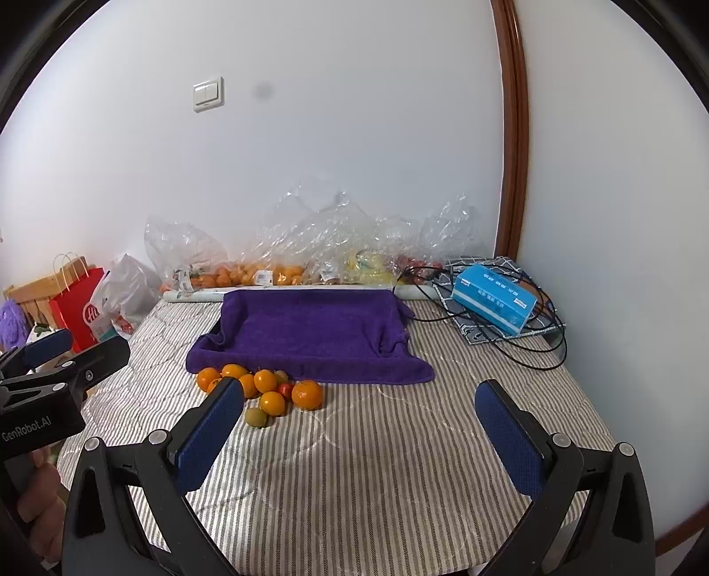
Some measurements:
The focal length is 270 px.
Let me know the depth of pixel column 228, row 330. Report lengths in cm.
45.9 cm
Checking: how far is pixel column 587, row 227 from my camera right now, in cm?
38.0 cm
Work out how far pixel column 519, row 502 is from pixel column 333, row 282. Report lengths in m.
0.537 m
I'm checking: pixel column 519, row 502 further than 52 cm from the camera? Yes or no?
No
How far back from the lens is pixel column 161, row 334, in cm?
48.1 cm
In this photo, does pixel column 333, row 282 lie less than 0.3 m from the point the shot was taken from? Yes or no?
No
